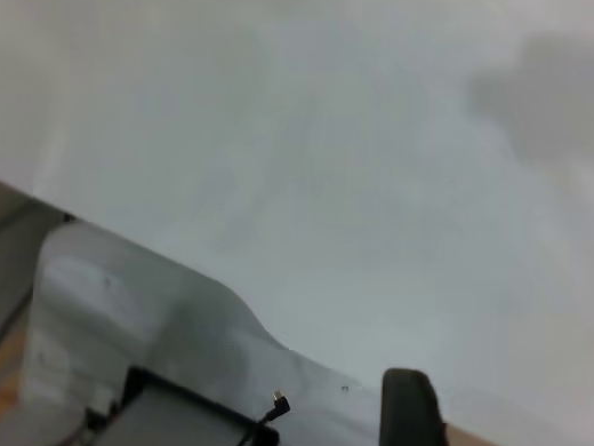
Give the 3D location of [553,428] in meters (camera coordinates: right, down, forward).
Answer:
(0.148, 0.119, 0.407)

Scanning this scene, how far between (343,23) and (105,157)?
0.176 meters

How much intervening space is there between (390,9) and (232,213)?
0.151m

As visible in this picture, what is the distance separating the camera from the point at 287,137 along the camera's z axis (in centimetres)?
39.8

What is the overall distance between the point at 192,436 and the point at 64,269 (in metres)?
0.231

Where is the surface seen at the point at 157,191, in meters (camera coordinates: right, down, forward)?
(-0.088, -0.020, 0.438)

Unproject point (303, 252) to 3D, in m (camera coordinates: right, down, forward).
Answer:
(0.004, 0.018, 0.419)

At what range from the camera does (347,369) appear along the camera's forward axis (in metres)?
0.437

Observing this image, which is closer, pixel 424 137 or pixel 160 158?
pixel 424 137

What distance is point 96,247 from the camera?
2.412ft

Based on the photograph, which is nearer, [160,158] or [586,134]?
[586,134]

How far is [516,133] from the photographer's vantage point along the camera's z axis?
35.8 centimetres

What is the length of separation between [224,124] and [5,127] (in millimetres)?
160

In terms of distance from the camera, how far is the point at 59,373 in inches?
32.46

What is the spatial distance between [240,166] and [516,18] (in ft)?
0.558

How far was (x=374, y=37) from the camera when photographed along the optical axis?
363 millimetres

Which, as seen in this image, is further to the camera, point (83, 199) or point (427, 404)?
point (83, 199)

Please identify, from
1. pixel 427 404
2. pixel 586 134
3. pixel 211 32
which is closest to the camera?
pixel 427 404

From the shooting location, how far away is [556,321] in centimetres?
38.6

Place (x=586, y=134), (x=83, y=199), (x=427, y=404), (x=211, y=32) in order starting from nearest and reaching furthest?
1. (x=427, y=404)
2. (x=586, y=134)
3. (x=211, y=32)
4. (x=83, y=199)

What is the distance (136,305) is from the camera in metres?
0.746

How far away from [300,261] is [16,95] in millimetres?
213

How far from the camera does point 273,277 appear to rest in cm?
43.2
